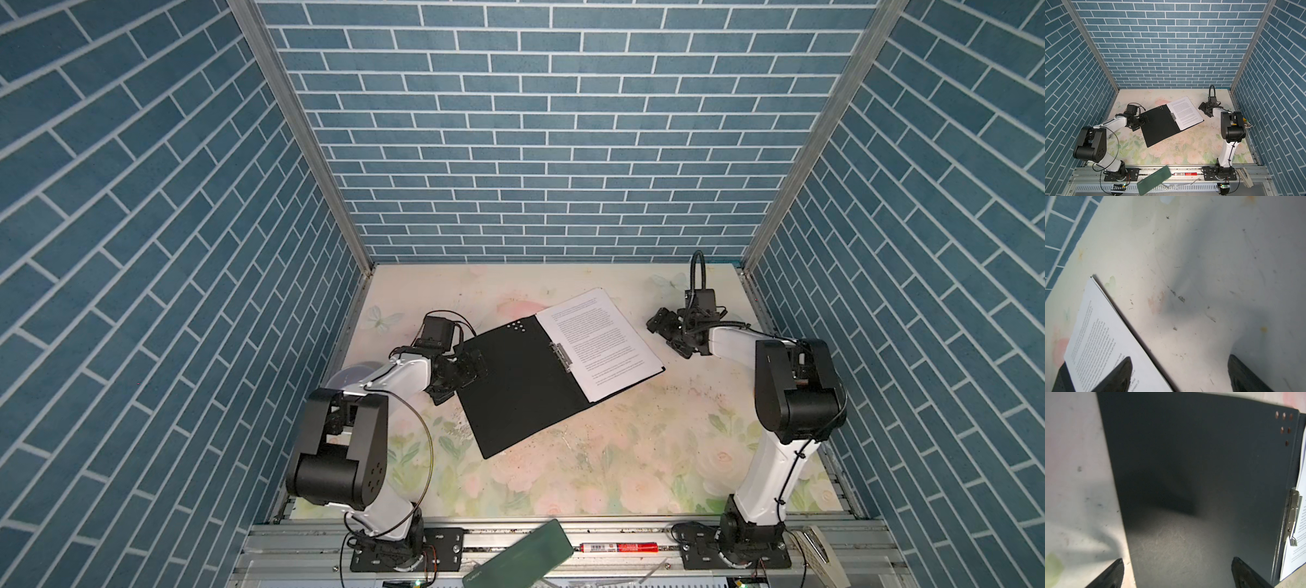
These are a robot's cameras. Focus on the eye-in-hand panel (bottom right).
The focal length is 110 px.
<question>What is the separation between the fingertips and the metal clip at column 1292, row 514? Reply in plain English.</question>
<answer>Distance from the fingertips to the metal clip at column 1292, row 514: 23.1 cm.</answer>
